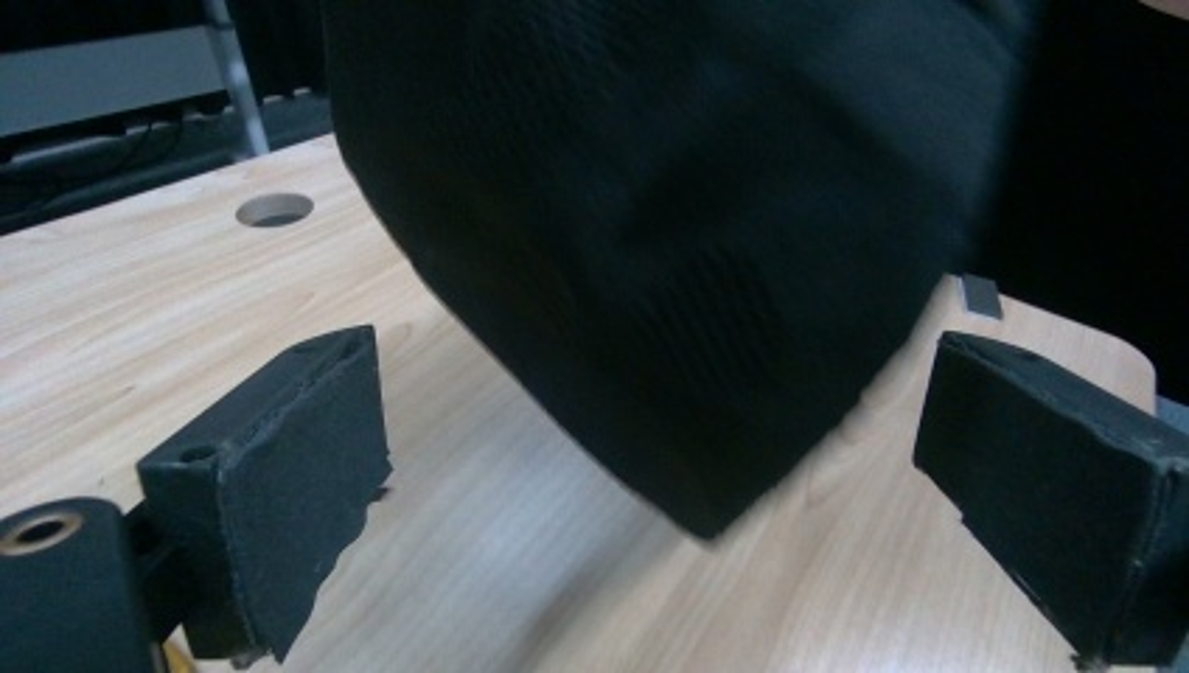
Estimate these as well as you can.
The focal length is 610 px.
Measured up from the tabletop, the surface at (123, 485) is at 0.0 in.
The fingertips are 5.5 in off the tabletop.
